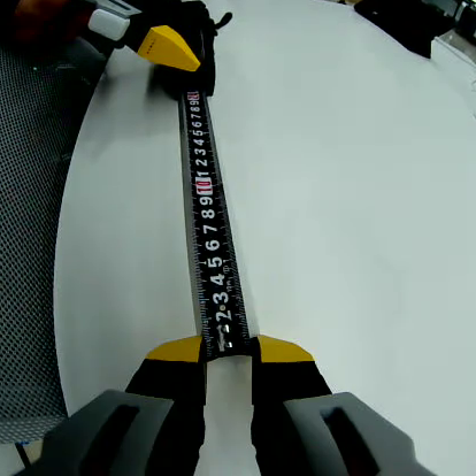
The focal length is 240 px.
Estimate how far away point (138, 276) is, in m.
0.14
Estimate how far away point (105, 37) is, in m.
0.14
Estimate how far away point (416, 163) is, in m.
0.17
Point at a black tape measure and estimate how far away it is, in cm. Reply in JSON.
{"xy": [216, 279], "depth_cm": 12.0}
